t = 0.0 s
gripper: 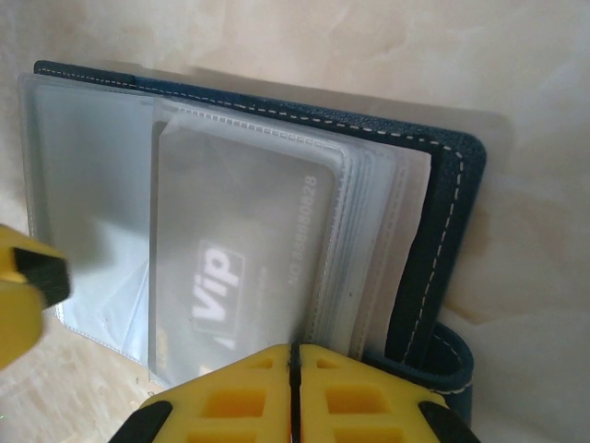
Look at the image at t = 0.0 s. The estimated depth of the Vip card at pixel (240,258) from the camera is 9cm.
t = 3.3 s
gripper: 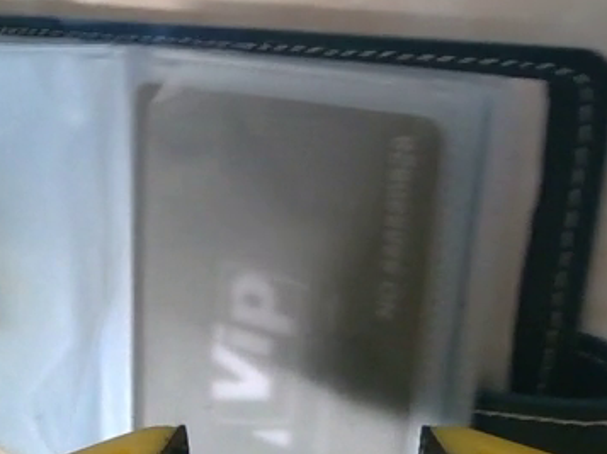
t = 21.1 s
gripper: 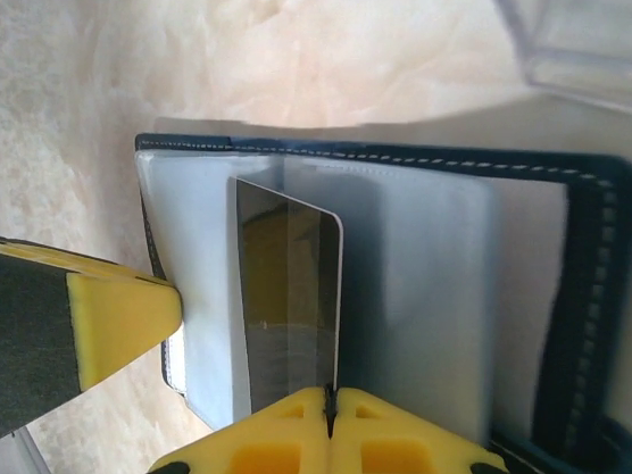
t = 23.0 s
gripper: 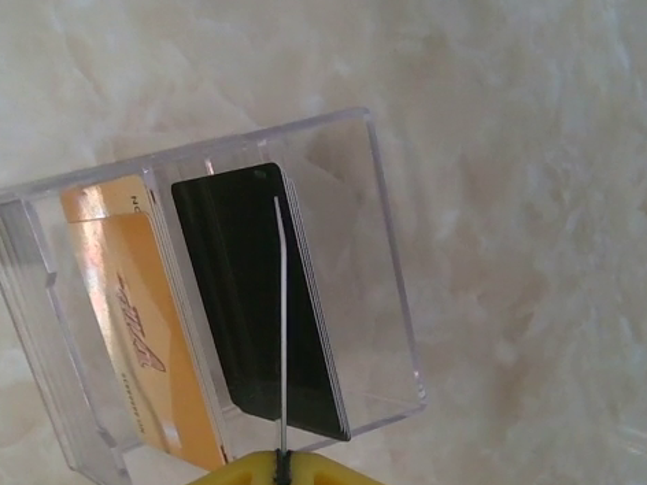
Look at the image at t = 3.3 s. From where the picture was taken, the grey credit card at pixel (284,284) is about 11cm away.
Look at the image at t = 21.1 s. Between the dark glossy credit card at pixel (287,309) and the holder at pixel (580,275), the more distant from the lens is the dark glossy credit card.
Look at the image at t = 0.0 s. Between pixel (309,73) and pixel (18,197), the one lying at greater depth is pixel (18,197).
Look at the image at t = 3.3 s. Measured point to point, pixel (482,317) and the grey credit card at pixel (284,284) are 3cm apart.
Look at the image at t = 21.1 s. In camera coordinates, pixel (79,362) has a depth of 13cm.
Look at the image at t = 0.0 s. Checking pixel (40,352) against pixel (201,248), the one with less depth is pixel (201,248).
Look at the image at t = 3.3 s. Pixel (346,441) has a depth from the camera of 11cm.
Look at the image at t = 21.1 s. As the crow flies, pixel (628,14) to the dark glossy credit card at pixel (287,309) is 9cm.
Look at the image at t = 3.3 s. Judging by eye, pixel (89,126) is 13cm from the camera.
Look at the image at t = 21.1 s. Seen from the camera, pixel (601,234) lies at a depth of 7cm.
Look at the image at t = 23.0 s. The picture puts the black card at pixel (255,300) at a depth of 17cm.
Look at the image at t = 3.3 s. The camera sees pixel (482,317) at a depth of 10cm.
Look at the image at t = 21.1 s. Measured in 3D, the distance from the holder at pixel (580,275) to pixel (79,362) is 13cm.
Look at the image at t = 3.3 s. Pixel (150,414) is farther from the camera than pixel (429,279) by 3cm.
